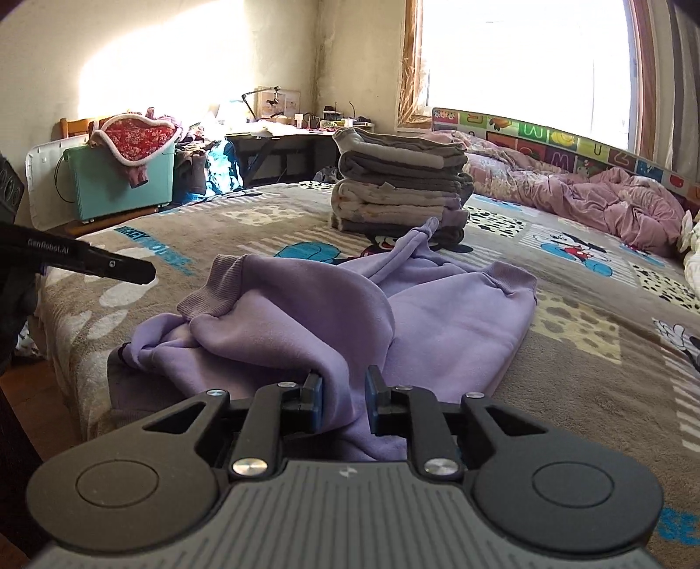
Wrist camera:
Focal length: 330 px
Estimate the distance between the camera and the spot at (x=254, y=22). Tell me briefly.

Depth: 4.9 feet.

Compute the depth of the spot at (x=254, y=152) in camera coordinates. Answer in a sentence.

That's 5.1 feet.

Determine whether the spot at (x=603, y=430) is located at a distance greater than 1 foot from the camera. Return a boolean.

False

